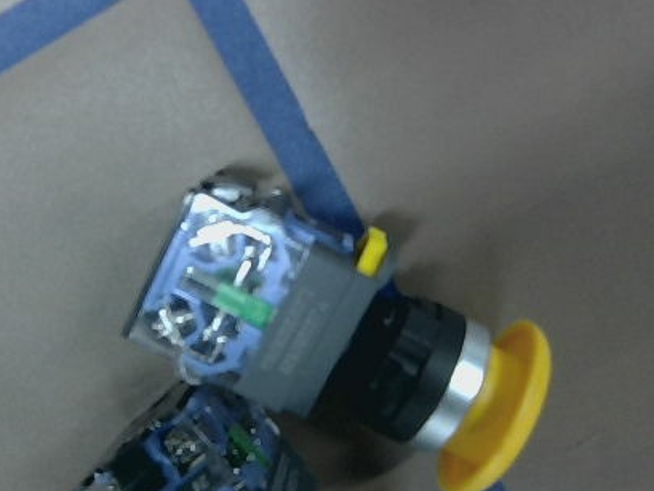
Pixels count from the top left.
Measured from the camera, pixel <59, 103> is 15 centimetres away.
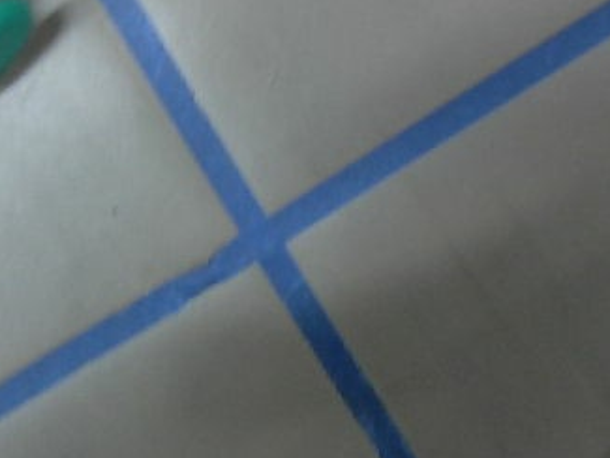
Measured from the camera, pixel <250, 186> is 27 centimetres away.
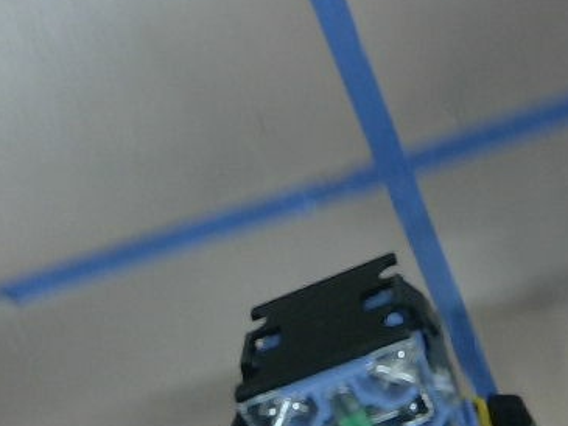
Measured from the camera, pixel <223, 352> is 28 centimetres away.
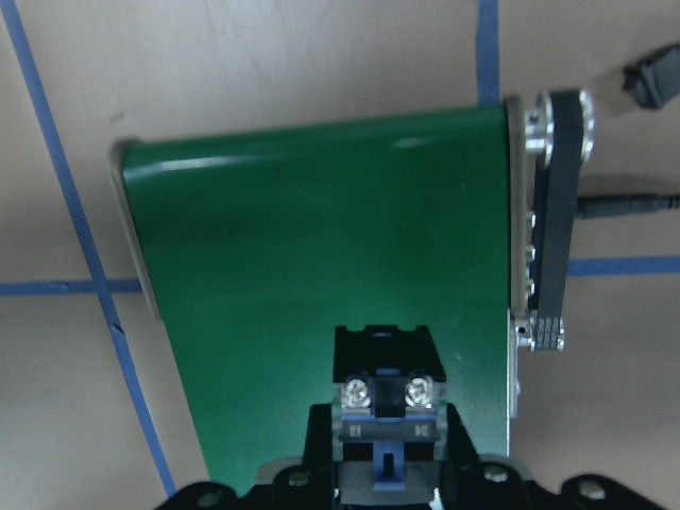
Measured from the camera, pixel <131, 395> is 35 centimetres away.
